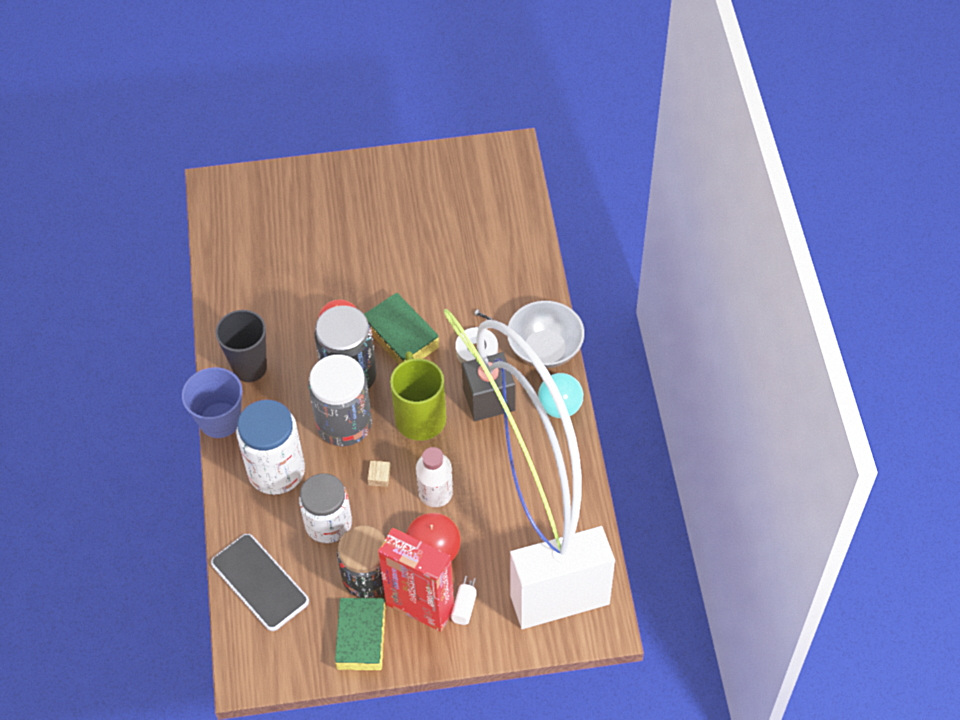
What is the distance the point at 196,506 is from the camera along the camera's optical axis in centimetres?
310.9

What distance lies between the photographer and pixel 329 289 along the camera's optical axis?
103.04 inches

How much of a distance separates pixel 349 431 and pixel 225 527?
0.23 meters

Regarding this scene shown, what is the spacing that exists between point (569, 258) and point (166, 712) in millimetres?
1225

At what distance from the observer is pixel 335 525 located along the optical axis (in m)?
2.33

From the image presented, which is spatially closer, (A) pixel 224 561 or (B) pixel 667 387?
(A) pixel 224 561

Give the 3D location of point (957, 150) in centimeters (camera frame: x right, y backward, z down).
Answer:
(103.1, -354.7, -45.2)

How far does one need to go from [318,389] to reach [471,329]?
0.995ft

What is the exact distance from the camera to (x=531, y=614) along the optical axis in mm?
2263

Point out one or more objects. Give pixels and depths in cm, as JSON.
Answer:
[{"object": "bottle", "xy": [434, 478], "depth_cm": 233.8}, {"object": "sponge", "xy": [401, 329], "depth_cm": 253.2}]

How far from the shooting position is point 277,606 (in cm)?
231.3

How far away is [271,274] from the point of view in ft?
8.64

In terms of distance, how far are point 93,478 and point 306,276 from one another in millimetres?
779

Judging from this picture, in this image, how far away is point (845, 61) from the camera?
369.2 cm

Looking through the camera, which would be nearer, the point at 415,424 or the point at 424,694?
the point at 415,424

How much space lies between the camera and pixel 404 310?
2.55 metres

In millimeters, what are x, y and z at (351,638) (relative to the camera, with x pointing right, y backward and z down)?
(-177, -2263, 384)

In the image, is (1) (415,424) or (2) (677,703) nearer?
(1) (415,424)
